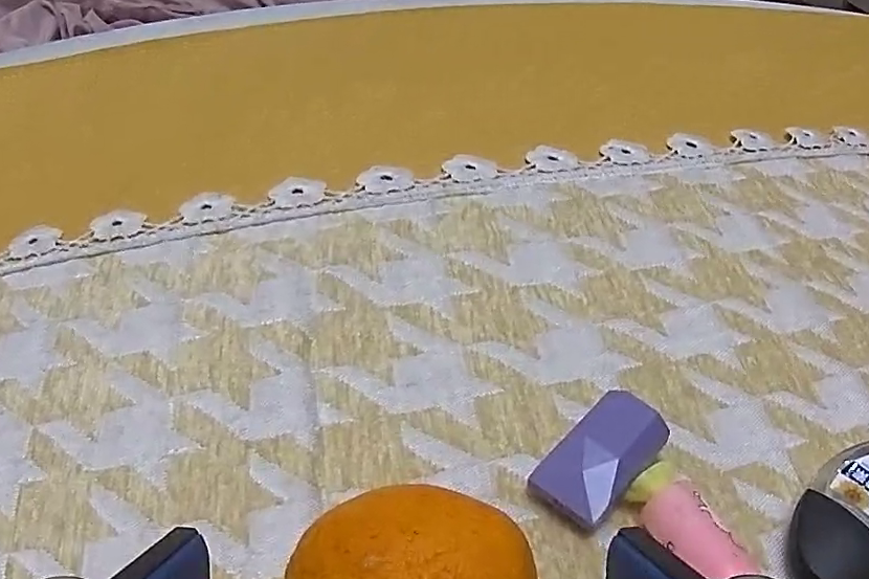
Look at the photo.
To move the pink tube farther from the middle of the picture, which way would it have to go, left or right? right
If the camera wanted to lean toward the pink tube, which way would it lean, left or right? right
